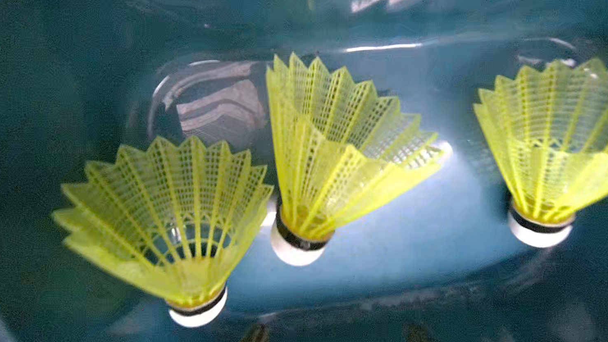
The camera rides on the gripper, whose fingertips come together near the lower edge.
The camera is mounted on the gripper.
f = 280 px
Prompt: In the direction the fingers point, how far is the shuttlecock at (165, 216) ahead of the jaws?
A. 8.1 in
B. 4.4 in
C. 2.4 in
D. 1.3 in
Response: D. 1.3 in

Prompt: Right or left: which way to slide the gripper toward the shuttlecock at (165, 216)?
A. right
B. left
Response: B. left

